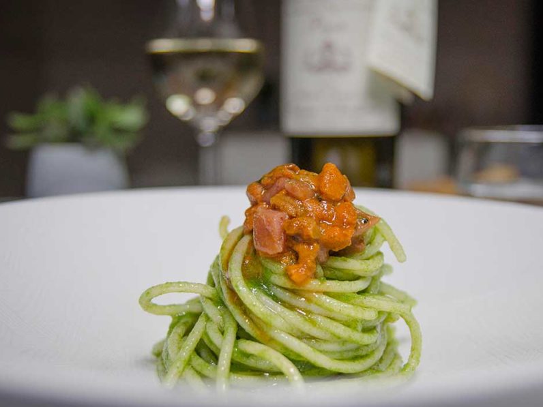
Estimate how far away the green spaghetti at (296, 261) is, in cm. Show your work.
Edges: (138, 302), (415, 302)
Actual span ≈ 11.7 cm
Span in pixels = 415 − 138 = 277 px
Focal length ≈ 1020 px
Depth = focal length × actual span / span in pixels = 1020 × 11.7 / 277 = 43.1 cm
